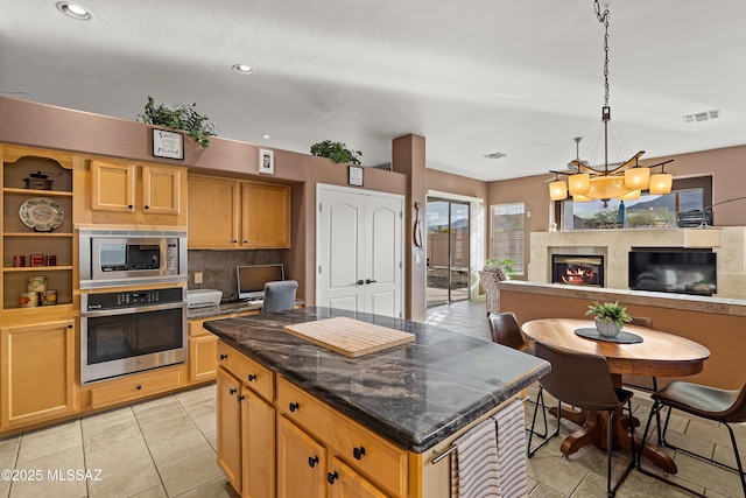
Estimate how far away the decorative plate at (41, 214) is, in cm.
268.8
